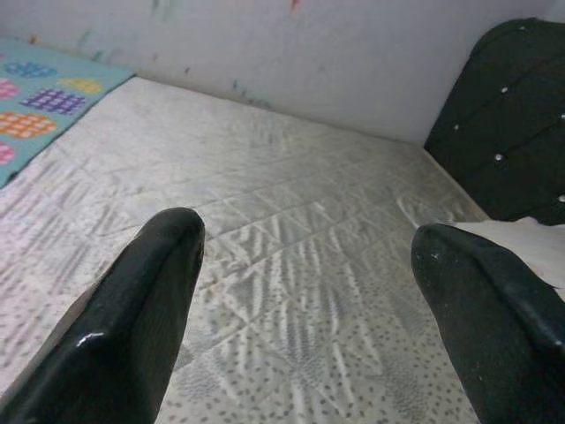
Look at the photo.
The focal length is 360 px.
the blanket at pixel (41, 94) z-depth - 97.3 cm
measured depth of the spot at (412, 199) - 108.8 cm
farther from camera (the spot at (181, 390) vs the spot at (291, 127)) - the spot at (291, 127)
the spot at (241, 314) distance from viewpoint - 55.6 cm
